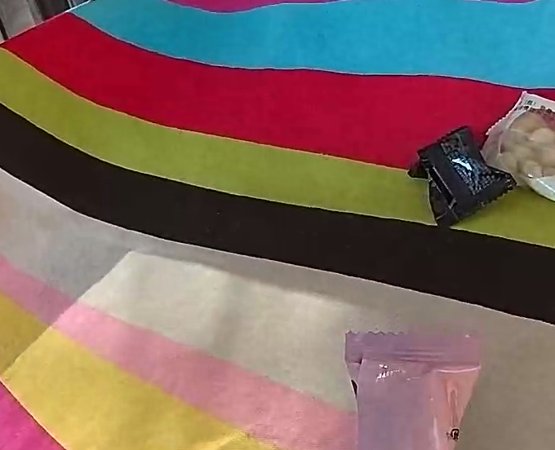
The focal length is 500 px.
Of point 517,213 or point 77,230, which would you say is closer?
point 517,213

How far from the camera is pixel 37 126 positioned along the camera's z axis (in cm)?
38.2

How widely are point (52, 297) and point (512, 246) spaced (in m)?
0.276

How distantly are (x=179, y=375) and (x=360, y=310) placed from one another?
0.079m

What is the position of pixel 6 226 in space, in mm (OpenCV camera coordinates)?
(-221, -13, 367)

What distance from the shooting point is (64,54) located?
0.405m

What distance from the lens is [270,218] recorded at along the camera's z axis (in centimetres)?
27.9

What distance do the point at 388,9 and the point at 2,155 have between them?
1.006 feet

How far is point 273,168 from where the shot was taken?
31.5 centimetres

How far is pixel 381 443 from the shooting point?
10.6 centimetres

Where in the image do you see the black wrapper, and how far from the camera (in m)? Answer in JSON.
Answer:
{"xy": [465, 174], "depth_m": 0.225}

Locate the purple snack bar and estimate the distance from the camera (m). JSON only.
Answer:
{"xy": [412, 434], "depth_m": 0.105}

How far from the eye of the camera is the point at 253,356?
0.193 meters

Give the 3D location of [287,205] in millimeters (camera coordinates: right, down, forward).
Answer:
(6, -11, 286)

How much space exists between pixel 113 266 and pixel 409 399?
0.238 meters

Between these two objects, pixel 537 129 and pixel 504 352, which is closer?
pixel 504 352

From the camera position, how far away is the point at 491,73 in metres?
0.264

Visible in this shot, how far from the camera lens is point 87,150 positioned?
1.271 feet

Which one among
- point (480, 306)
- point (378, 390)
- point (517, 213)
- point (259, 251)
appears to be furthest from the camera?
point (259, 251)
